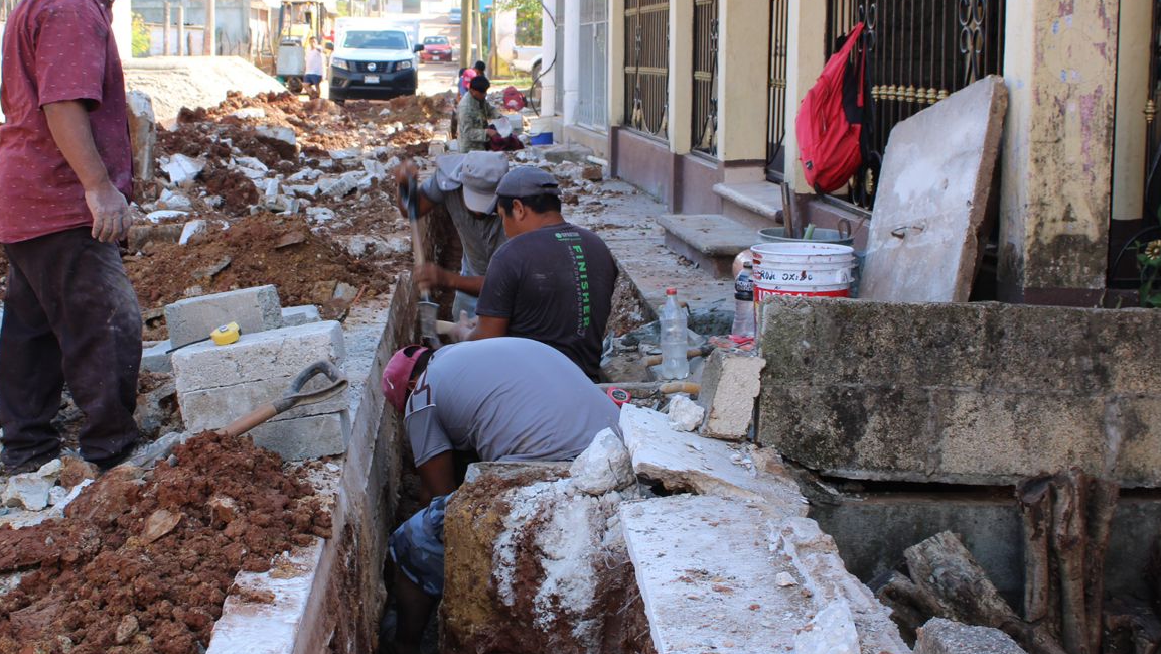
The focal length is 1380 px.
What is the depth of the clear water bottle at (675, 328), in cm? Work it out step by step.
Edge pixels: (673, 287), (673, 380)
Physical size ≈ 38.0 cm
Size in the image = 380 − 287 = 93 px
Distance = focal length × physical size / size in the image = 1380 × 38.0 / 93 = 563.9 cm
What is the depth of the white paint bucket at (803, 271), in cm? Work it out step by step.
Edge pixels: (752, 273), (852, 268)
Physical size ≈ 36.2 cm
Size in the image = √((852 − 752)² + (273 − 268)²) = 100 px
Distance = focal length × physical size / size in the image = 1380 × 36.2 / 100 = 499.6 cm
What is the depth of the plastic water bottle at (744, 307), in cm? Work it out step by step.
Edge pixels: (743, 264), (743, 341)
Physical size ≈ 28.1 cm
Size in the image = 341 − 264 = 77 px
Distance = focal length × physical size / size in the image = 1380 × 28.1 / 77 = 503.6 cm
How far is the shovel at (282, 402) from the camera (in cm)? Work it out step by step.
Edge pixels: (221, 435), (340, 369)
Physical size ≈ 40.4 cm
Size in the image = √((340 − 221)² + (435 − 369)²) = 136 px
Distance = focal length × physical size / size in the image = 1380 × 40.4 / 136 = 409.9 cm
